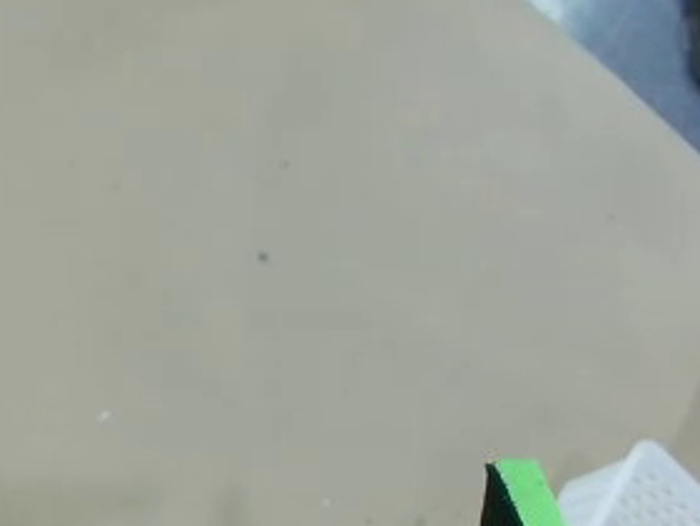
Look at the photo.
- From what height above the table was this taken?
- 42.3 cm
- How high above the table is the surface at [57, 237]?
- 0.0 cm
